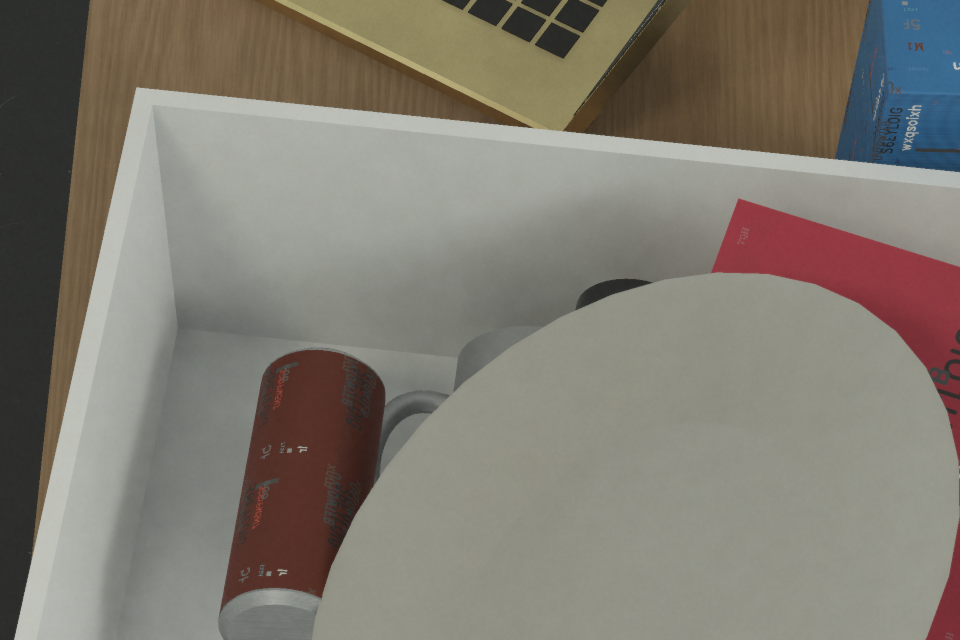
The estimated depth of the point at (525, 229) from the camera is 1.2 m.
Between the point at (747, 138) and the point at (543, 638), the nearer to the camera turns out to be the point at (543, 638).
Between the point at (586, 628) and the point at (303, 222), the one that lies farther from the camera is the point at (303, 222).
